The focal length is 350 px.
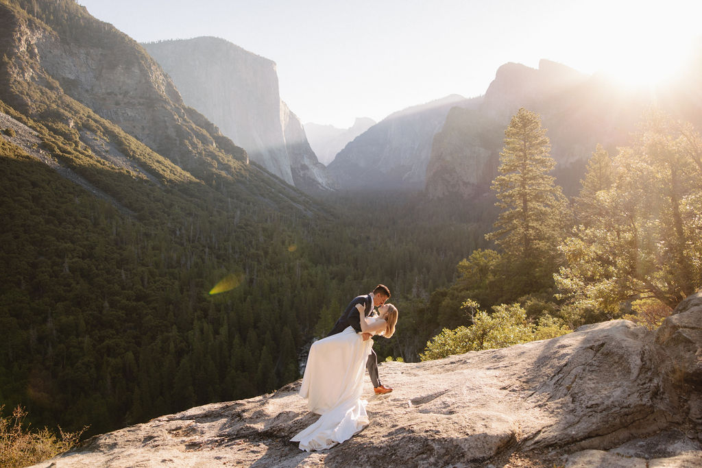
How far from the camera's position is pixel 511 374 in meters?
6.72

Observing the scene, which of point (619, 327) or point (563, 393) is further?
point (619, 327)

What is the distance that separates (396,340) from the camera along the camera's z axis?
152ft

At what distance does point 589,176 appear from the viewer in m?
34.2

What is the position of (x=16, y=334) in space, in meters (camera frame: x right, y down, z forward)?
(-46.31, 13.96, 47.91)

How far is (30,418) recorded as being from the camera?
3841 cm

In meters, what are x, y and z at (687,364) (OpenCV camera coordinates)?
(4.60, 1.79, 4.73)

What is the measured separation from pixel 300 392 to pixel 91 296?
66.7m

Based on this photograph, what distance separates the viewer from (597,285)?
456 inches

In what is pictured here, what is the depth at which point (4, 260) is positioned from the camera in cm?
5888

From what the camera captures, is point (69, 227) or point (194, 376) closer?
point (194, 376)

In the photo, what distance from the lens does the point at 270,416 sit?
7879 mm

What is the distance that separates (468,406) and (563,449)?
1.51 m

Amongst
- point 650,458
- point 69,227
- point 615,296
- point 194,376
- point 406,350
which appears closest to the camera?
point 650,458

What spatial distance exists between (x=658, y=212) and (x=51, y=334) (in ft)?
220

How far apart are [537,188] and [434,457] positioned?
1018 inches

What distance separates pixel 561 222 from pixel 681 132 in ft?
63.3

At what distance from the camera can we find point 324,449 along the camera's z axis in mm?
5652

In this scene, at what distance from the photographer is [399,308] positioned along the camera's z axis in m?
55.0

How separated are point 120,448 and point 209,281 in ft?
230

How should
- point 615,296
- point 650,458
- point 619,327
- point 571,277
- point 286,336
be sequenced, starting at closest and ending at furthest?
point 650,458
point 619,327
point 615,296
point 571,277
point 286,336

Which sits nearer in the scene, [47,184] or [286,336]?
[286,336]

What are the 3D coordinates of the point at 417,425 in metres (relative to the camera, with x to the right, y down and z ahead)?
(1.05, 2.99, 5.41)
